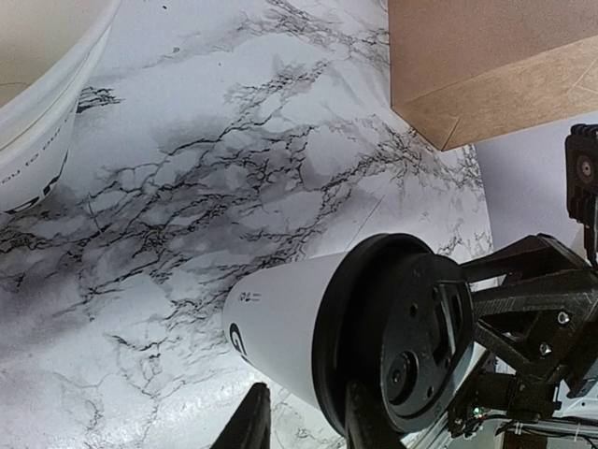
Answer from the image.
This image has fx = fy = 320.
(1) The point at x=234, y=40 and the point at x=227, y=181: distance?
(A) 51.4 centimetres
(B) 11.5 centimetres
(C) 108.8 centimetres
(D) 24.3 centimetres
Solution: (B)
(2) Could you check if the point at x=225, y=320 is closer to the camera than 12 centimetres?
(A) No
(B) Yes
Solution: (A)
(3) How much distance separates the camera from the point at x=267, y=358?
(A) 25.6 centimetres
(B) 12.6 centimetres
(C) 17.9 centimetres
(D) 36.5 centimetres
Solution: (B)
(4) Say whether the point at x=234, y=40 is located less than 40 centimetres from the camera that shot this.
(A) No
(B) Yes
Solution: (B)
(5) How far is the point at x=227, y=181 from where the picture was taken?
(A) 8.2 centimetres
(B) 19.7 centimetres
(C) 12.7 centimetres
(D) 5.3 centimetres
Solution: (B)
